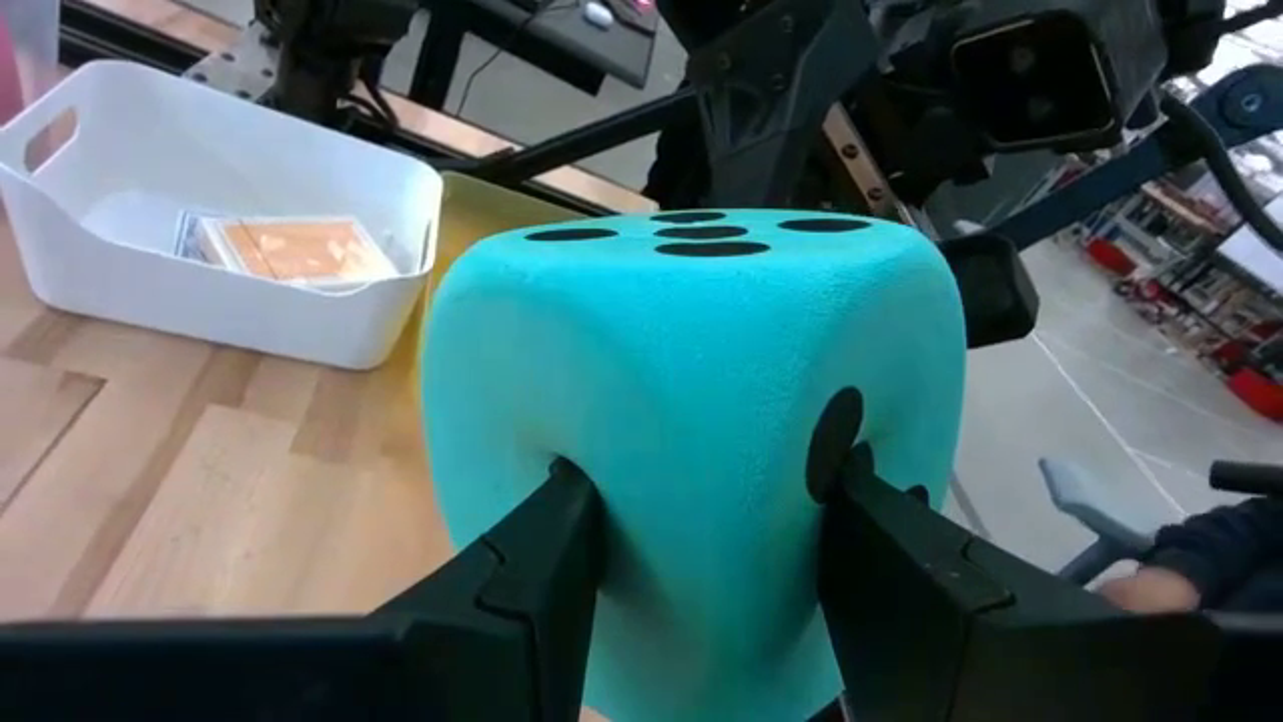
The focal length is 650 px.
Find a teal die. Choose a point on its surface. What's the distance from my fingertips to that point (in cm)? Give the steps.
Where the fingertips would meet: pixel (707, 480), depth ≈ 11.0 cm
Teal die: pixel (652, 341), depth ≈ 8.1 cm
Ahead = object depth - fingertip depth = 8.1 - 11.0 = -2.9 cm
Right of the fingertips ≈ -0.9 cm
Down from the fingertips ≈ -2.2 cm
Straight-line distance = sqrt(ahead^2 + right^2 + down^2) = sqrt((-2.9)^2 + (-0.9)^2 + (-2.2)^2) = 3.7 cm
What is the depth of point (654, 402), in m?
0.081
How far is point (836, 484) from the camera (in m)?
0.091
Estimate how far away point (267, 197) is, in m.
0.429
